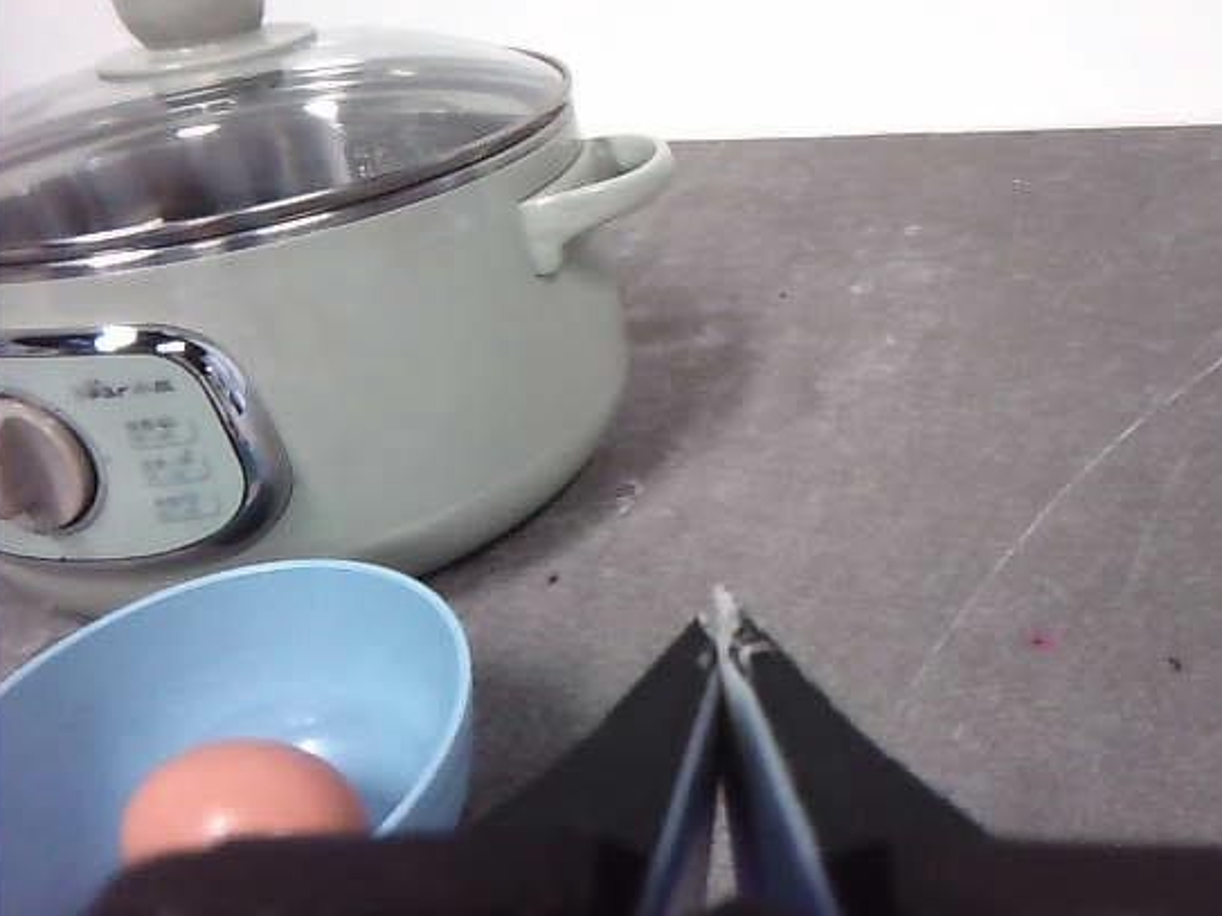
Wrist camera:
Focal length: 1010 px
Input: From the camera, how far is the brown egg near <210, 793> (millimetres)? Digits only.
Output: 233
